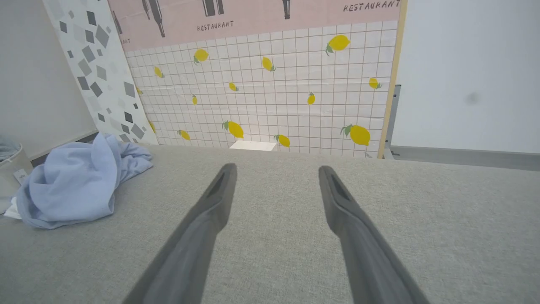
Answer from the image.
Operator: the garment at (x=76, y=181) further than 0.67 m from cam
Robot: nope
Operator: Compared to the point at (x=301, y=253), how much farther from the lens is the point at (x=306, y=105)? Roughly is fine.
Robot: I'd say 0.60 m.
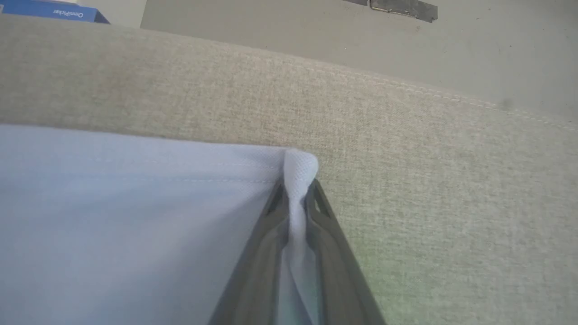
Operator: the point at (x=434, y=227) further than 0.06 m from cam
Robot: yep
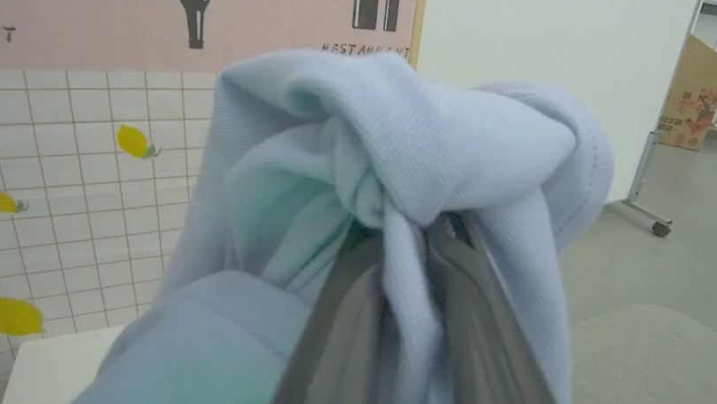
Operator: the white box at (x=44, y=398) further than 1 m from cam
Robot: nope
